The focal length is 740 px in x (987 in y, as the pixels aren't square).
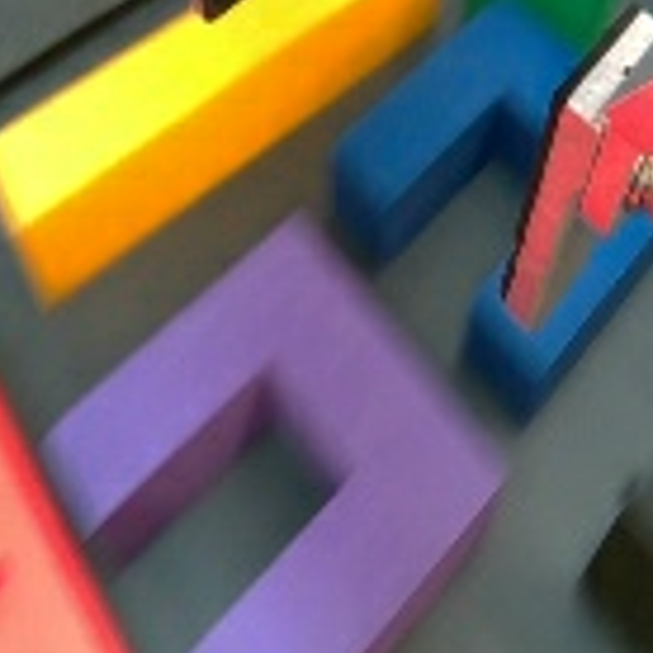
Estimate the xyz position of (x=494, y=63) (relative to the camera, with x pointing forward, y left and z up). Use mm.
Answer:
(292, -67, 79)

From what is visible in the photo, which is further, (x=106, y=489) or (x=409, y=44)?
(x=409, y=44)

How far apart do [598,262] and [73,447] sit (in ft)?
0.582

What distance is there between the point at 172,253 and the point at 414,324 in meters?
0.097

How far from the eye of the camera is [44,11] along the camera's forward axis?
327 mm

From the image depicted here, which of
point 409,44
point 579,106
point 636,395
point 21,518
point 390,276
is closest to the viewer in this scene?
point 579,106

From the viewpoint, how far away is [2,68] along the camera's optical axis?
322mm

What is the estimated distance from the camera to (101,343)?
0.276m

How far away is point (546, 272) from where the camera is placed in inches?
5.20

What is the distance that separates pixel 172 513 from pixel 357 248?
104mm

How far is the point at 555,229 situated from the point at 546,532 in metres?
0.140

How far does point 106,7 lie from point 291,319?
173 mm

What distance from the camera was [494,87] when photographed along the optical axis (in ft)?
0.940

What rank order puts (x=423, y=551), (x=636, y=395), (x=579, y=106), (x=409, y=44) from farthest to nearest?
(x=409, y=44)
(x=636, y=395)
(x=423, y=551)
(x=579, y=106)

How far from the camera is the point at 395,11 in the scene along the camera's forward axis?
1.050ft

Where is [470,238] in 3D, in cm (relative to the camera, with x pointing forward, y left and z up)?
(29.4, -5.7, 2.6)

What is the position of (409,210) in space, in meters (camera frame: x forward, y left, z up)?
(0.279, -0.031, 0.033)

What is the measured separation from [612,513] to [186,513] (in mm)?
141

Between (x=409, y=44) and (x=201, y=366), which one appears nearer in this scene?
(x=201, y=366)

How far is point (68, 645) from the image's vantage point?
179 millimetres

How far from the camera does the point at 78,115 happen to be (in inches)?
10.74

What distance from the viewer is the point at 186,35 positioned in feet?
0.952

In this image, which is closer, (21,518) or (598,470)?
(21,518)
